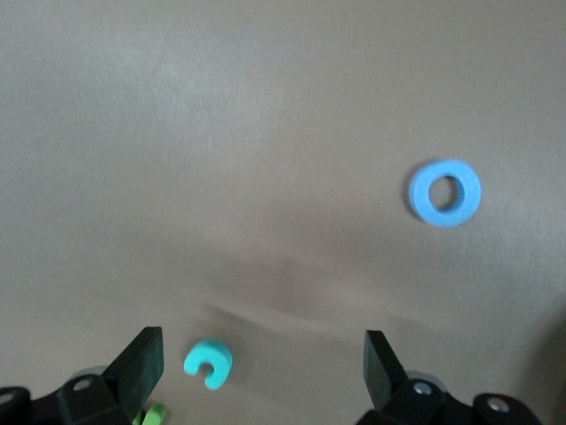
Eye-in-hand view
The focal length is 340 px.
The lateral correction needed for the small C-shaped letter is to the left.
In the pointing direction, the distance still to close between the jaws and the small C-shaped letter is 2.0 cm.
